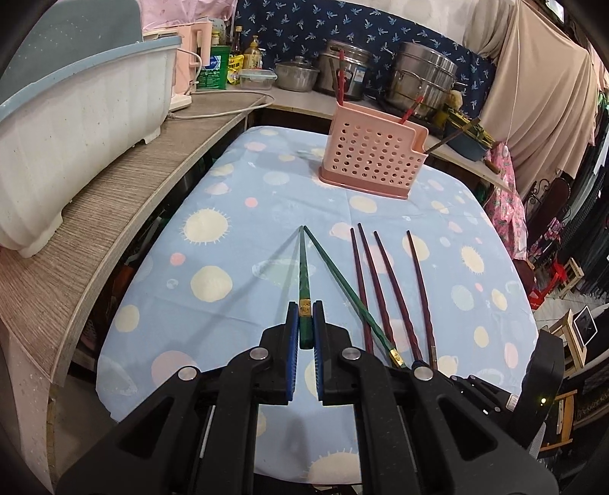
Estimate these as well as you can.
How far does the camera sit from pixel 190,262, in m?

Close to 0.257 metres.

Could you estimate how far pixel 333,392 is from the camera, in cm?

Its depth is about 6.5 centimetres.

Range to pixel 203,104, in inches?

Looks like 18.9 inches.

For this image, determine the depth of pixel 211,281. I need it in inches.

9.7 inches.

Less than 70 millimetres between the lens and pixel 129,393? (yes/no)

No

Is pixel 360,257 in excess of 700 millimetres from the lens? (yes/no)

No

